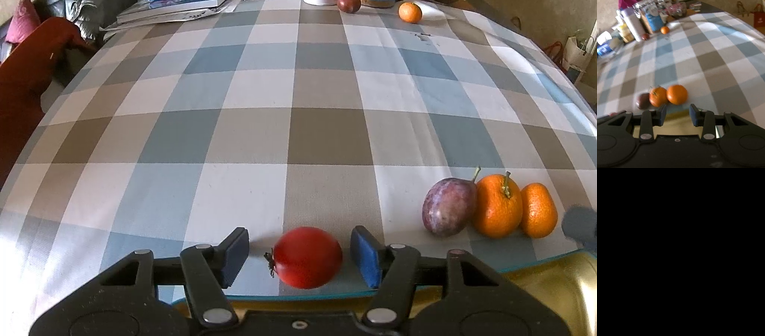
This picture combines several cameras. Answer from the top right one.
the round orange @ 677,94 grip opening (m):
0.04
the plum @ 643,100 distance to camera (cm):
22
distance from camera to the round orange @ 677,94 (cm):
20
